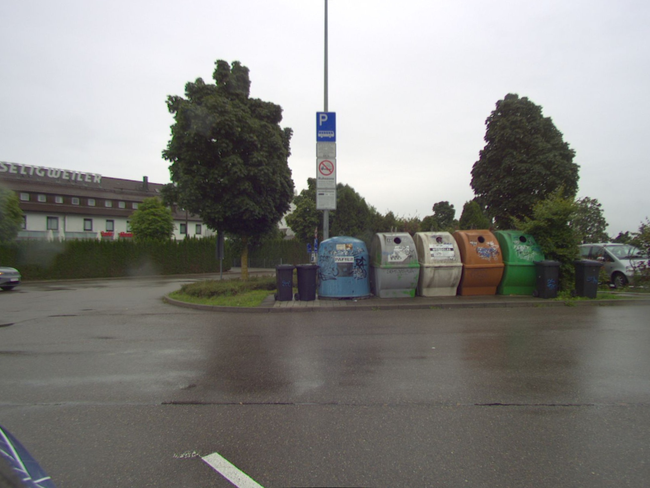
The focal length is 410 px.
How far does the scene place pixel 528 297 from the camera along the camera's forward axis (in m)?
10.3

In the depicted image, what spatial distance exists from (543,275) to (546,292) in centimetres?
41

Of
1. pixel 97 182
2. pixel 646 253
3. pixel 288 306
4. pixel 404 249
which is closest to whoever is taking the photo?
pixel 288 306

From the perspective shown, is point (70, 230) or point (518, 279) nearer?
point (518, 279)

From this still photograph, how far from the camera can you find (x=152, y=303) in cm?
1208

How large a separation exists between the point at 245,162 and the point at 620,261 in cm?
1293

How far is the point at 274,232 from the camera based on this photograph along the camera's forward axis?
14.1 meters

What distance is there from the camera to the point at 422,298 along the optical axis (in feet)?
34.8

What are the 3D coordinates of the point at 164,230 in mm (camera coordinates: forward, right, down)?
(36046, -14184, -1170)

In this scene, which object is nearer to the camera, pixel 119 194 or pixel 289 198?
pixel 289 198

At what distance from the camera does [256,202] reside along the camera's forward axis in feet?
41.8

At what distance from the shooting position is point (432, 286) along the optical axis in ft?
34.2

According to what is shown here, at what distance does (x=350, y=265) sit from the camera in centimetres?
1027

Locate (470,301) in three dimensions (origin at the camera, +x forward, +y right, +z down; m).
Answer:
(9.77, 3.53, 1.36)

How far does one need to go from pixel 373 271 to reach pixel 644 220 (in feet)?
28.0

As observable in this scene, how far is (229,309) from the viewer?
969 cm

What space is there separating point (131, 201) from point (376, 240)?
52562 mm

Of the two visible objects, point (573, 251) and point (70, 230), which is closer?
point (573, 251)

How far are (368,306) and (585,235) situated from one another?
626 cm

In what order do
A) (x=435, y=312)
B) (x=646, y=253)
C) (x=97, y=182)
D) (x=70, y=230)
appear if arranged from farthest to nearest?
(x=97, y=182)
(x=70, y=230)
(x=646, y=253)
(x=435, y=312)

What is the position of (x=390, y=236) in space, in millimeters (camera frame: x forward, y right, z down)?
(10390, 1686, -189)

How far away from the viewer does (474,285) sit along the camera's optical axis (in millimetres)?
10514

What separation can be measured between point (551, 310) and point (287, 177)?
355 inches
